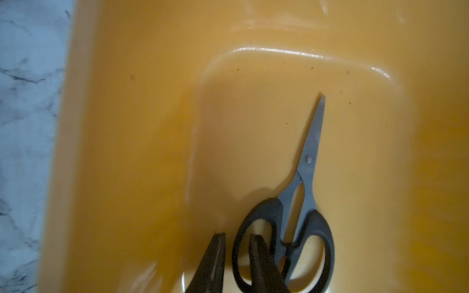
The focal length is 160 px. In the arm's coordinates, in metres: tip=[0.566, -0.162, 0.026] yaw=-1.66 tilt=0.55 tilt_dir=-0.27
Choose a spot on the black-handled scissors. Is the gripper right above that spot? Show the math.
Black-handled scissors: at (308, 162)
Where the gripper would land: (236, 241)
Offset right in the image ≈ 0.044 m
Offset up in the image ≈ 0.042 m
Image right, in the arm's axes = (cos(yaw), sin(yaw)) = (cos(-1.66), sin(-1.66)) = (-0.089, -0.996)
Image up, in the arm's axes = (-sin(yaw), cos(yaw)) = (0.996, -0.089)
Move = offset right * image right + offset up * image up = 0.044 * (-0.089, -0.996) + 0.042 * (0.996, -0.089) = (0.038, -0.048) m
New position = tip + move = (0.566, -0.162) + (0.038, -0.048) = (0.604, -0.210) m
Distance to move = sqrt(0.038^2 + (-0.048)^2) = 0.061 m
Lined up (within 0.02 m)? 0.061 >= 0.02, so no
